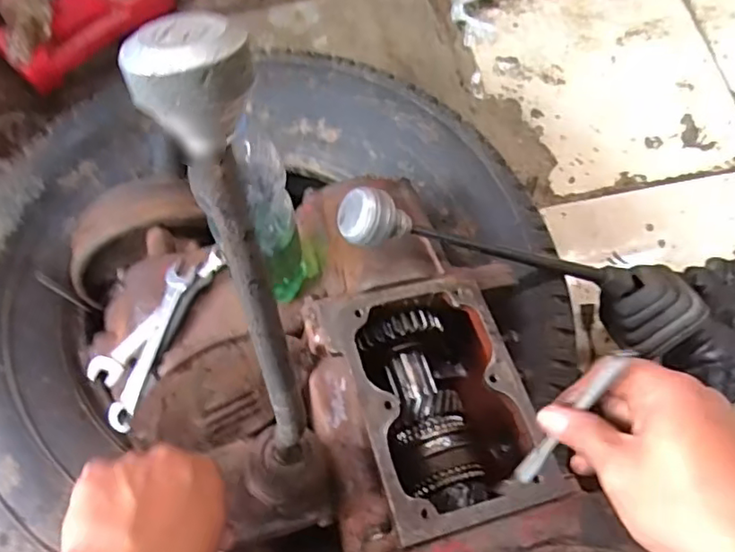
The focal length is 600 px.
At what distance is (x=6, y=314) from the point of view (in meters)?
0.651

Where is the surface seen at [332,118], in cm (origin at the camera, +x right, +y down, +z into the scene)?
(-4.2, -18.9, 71.7)

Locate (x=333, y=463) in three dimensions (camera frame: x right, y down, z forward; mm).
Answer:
(-29, 160, 509)

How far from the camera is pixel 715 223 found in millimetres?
877

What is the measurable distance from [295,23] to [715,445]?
2.857ft

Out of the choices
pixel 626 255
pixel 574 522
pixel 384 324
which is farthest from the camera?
pixel 626 255

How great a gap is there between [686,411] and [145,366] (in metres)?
0.425

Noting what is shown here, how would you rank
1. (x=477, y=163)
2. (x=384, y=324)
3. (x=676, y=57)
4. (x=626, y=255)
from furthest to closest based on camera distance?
(x=676, y=57)
(x=626, y=255)
(x=477, y=163)
(x=384, y=324)

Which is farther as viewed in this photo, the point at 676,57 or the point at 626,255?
the point at 676,57

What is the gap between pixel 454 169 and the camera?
682 millimetres

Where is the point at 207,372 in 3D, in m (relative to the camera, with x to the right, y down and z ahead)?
(-0.131, 0.079, 0.488)

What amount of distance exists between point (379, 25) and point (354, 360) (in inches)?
25.59

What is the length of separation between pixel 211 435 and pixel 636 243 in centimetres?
66.7

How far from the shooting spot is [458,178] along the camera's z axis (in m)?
0.681

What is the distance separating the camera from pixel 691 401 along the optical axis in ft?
0.978

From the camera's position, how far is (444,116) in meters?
0.701

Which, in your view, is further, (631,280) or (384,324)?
(631,280)

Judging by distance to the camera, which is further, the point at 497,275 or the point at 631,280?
the point at 631,280

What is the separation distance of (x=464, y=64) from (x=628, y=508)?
801mm

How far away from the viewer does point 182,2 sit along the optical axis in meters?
0.966

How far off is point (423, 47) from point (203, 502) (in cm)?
79.4

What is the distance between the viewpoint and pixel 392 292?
0.536m

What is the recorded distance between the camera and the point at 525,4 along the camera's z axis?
0.986m
